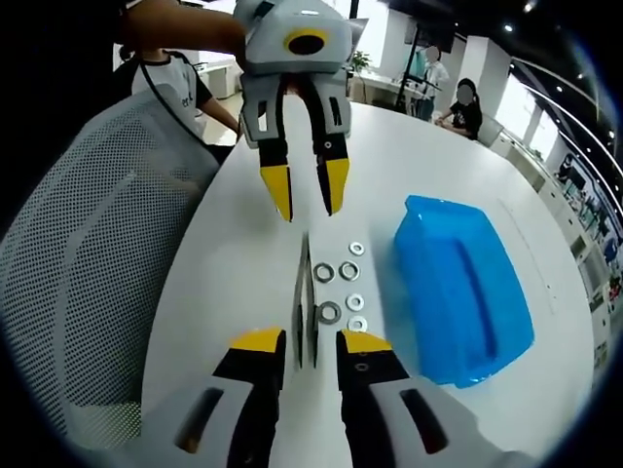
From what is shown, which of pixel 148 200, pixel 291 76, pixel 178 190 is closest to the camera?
pixel 291 76

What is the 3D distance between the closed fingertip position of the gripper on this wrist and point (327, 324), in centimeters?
2.4

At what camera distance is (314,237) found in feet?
0.656

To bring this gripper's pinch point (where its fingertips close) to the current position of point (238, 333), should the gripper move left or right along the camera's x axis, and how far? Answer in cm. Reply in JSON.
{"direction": "left", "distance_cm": 6.0}

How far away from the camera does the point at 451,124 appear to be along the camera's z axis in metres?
1.520

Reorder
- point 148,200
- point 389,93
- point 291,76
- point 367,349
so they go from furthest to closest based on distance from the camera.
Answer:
point 389,93 > point 148,200 > point 291,76 > point 367,349

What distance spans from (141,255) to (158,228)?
36 millimetres

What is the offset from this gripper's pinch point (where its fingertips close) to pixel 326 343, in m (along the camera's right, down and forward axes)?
(0.005, 0.016, 0.012)

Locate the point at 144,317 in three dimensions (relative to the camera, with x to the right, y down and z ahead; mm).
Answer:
(-182, 85, 152)

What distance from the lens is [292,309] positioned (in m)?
0.152

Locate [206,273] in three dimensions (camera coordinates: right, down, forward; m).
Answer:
(-0.093, 0.031, 0.161)

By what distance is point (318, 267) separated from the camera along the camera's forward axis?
178mm

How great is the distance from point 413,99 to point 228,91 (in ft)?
10.592

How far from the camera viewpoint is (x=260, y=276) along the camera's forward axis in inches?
6.57

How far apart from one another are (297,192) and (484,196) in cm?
38.5

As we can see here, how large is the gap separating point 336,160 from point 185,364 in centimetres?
19.9

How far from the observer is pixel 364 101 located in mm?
2164

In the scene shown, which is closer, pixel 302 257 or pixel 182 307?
pixel 182 307

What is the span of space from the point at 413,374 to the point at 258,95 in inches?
9.97

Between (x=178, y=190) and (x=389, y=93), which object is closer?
(x=178, y=190)

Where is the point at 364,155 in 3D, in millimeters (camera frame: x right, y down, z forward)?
(86, -140, 324)

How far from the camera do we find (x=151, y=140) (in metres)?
0.150

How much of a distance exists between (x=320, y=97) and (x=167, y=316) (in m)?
0.218

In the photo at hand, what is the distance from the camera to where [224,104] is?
2.705 meters

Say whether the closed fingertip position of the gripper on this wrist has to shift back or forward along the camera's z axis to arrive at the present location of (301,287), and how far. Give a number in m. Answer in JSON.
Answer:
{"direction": "forward", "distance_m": 0.040}

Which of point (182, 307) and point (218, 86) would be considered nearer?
point (182, 307)

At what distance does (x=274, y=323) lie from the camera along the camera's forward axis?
0.471 feet
